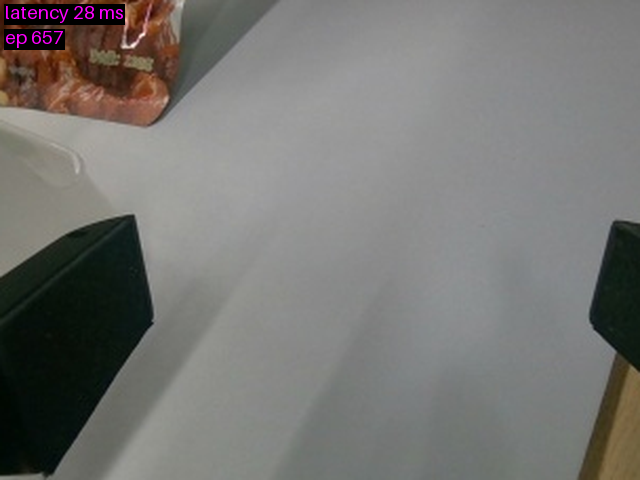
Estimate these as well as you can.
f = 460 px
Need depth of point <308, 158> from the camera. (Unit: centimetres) 20.3 cm
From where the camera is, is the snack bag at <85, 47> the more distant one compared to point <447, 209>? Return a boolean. True
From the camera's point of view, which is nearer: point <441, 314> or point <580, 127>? Point <441, 314>
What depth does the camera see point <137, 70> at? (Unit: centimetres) 26.6 cm
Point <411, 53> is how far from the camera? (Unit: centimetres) 22.7 cm
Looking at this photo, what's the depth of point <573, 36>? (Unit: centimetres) 20.2 cm
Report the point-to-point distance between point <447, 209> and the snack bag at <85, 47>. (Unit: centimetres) 24.1 cm
